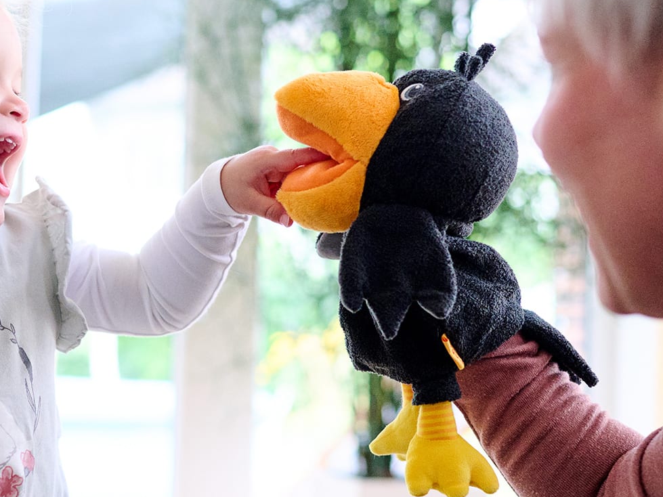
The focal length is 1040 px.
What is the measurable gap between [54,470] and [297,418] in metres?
1.71

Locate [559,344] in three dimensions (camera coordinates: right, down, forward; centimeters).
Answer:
(21, 9, 98)

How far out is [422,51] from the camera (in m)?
2.56

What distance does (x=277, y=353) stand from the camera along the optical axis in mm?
2733

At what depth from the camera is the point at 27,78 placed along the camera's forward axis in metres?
2.52

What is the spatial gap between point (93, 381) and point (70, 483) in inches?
10.6

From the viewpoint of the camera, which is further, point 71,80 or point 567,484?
point 71,80

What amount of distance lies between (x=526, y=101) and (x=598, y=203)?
217 cm

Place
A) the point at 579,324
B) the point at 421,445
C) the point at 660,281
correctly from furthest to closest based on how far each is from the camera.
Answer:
the point at 579,324 → the point at 421,445 → the point at 660,281

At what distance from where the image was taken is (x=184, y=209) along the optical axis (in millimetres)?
1209

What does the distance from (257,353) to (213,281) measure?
1499 millimetres

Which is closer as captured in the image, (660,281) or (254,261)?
(660,281)

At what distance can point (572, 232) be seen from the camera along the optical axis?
2.79 m

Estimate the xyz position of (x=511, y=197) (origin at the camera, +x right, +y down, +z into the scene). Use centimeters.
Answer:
(44, -12, 263)

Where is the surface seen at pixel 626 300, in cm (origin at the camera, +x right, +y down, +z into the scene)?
(19, 3, 70)

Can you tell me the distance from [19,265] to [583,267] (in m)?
1.99

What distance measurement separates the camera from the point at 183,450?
2.63m

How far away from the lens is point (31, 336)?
1135mm

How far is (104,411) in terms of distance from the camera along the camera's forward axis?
2610mm

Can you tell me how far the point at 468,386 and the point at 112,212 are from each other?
1813 millimetres

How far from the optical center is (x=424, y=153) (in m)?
0.87

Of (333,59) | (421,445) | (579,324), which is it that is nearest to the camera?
(421,445)
